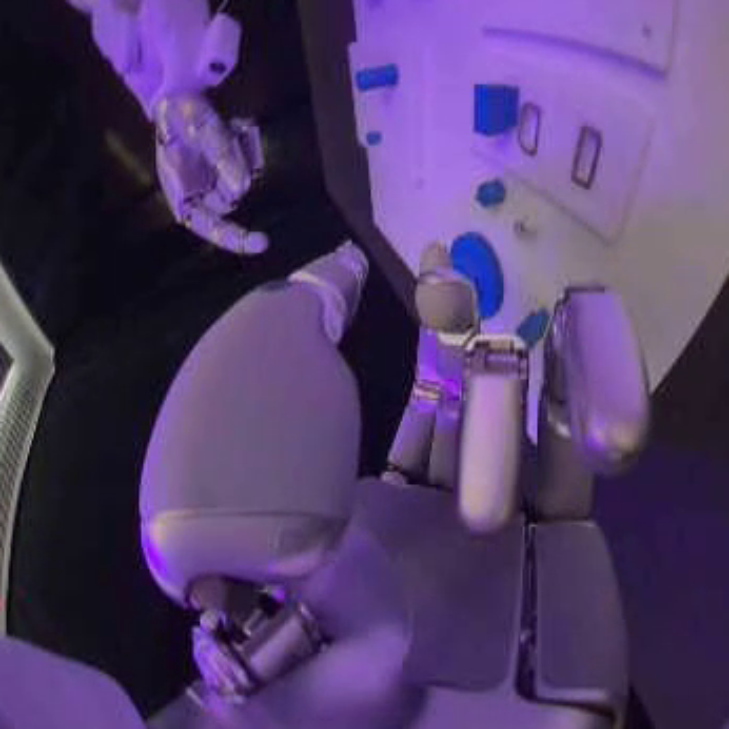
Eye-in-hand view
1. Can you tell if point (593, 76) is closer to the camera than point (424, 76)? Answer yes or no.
Yes
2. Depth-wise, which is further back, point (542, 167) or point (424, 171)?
point (424, 171)
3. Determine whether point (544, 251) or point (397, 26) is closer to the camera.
point (544, 251)
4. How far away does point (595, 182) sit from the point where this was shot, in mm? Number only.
93
